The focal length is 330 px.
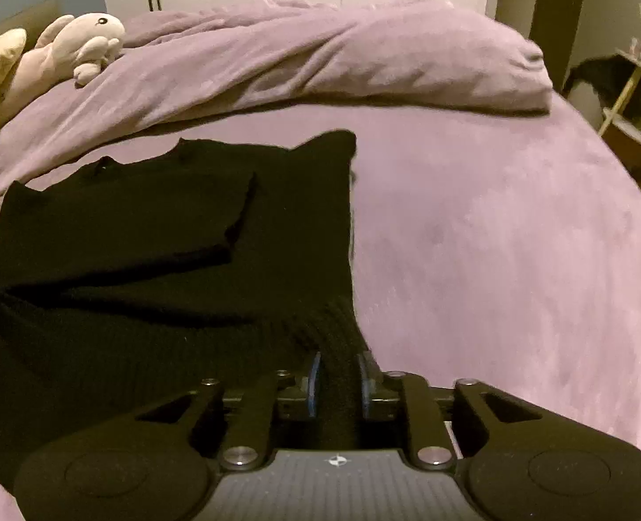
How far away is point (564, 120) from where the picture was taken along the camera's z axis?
1.562 feet

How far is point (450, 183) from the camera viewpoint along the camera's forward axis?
32.3 cm

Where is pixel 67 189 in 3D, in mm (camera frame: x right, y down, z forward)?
(-376, -112, 375)

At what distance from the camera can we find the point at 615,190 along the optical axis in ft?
1.102

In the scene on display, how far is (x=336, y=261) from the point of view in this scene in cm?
23.7

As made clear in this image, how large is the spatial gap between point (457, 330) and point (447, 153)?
241 millimetres

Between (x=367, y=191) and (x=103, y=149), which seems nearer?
(x=367, y=191)

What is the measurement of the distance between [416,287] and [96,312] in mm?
248

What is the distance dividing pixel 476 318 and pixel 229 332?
6.67 inches

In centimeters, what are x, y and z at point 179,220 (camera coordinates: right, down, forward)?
(-12.8, -3.8, 28.0)

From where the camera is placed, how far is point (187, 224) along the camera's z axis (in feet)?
0.900

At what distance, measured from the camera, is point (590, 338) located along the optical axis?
0.644 feet

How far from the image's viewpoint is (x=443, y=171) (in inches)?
13.27

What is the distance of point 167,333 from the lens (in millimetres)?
191

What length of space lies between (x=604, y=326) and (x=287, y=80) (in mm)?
521

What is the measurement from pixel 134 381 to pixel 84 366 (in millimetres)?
46

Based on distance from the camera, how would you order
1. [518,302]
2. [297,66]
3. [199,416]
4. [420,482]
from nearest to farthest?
[420,482]
[199,416]
[518,302]
[297,66]

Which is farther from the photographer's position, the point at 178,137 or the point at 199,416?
the point at 178,137

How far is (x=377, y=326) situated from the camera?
0.218 meters

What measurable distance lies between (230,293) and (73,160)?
515 mm

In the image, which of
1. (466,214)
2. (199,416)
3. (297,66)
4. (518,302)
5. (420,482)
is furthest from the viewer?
(297,66)

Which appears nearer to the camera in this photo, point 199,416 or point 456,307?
point 199,416

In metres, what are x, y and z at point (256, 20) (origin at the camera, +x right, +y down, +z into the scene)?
(-0.159, -0.569, 0.622)
